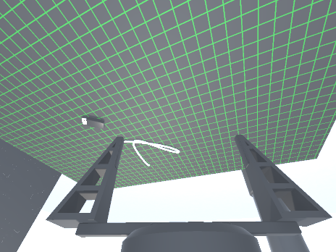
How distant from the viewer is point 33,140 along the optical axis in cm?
34.7

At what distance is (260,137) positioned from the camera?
310mm

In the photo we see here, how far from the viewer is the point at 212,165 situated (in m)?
0.39

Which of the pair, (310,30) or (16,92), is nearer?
(310,30)

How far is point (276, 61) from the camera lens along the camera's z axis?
0.20m

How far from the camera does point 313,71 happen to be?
212 millimetres

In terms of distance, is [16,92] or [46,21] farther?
[16,92]

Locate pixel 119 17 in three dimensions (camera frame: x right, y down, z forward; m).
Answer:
(-0.057, -0.127, 0.175)

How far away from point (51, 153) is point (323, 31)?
55.1 centimetres

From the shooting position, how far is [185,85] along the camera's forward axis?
234 mm

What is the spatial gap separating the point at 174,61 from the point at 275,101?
7.00 inches

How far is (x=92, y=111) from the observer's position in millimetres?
277

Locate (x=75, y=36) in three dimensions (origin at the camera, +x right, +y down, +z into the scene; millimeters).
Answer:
(-118, -114, 190)

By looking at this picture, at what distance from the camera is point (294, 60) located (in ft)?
0.66

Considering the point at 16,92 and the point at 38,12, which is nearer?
the point at 38,12

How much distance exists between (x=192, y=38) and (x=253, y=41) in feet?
0.25

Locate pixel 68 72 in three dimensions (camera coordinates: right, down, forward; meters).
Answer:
(-0.150, -0.080, 0.226)

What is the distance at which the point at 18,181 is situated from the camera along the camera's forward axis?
557 millimetres

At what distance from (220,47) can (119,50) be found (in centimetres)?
13.3

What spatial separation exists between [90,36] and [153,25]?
82 millimetres
